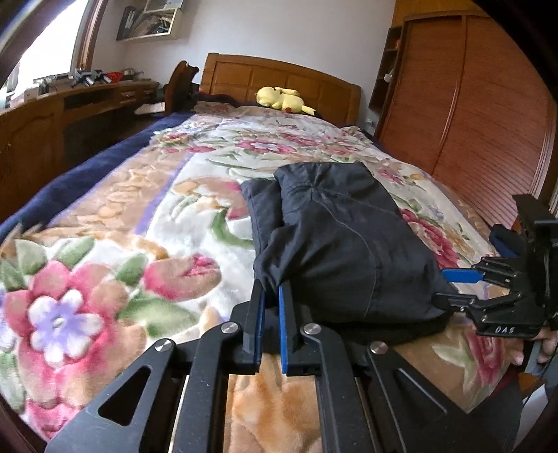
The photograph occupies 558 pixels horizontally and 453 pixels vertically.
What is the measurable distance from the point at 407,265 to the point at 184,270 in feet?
0.704

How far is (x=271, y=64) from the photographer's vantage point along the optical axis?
1.360 metres

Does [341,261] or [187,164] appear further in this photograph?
[187,164]

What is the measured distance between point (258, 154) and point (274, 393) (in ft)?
1.947

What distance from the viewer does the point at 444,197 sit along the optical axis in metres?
0.672

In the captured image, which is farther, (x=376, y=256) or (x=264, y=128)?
(x=264, y=128)

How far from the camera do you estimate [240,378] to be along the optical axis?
118 millimetres

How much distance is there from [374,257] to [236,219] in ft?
0.668

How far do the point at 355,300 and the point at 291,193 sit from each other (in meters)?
0.122

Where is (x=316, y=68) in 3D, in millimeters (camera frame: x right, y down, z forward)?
(378, -1457, 1435)

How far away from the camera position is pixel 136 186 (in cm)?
32.4

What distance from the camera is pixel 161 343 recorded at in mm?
66

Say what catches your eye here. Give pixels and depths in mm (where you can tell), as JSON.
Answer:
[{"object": "wooden headboard", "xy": [279, 77], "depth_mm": 1424}, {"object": "floral blanket", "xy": [140, 223], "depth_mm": 251}, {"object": "yellow plush toy", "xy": [283, 99], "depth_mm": 1389}, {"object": "wooden wardrobe", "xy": [481, 115]}, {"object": "dark navy garment", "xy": [342, 240], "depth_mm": 153}]

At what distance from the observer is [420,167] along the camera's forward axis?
111.9cm

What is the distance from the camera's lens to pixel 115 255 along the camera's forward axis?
0.192 meters

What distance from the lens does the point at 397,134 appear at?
1.301 m

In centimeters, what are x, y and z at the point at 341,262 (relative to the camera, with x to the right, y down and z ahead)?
(4.6, 1.9, 14.2)

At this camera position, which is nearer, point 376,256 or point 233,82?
point 376,256
